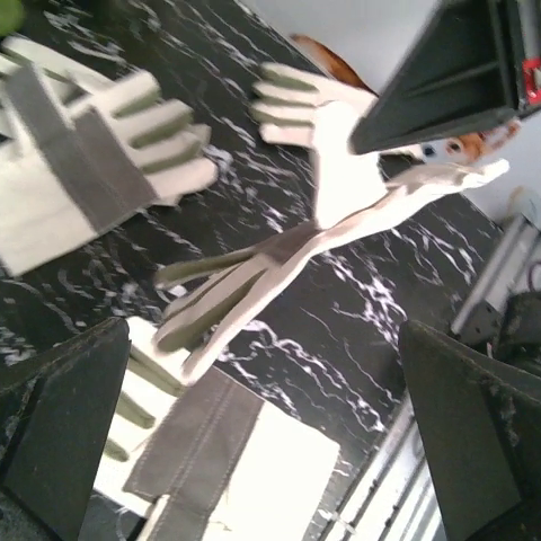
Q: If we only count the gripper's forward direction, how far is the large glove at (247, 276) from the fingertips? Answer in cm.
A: 8.4 cm
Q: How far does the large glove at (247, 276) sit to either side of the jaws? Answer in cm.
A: 1.0 cm to the left
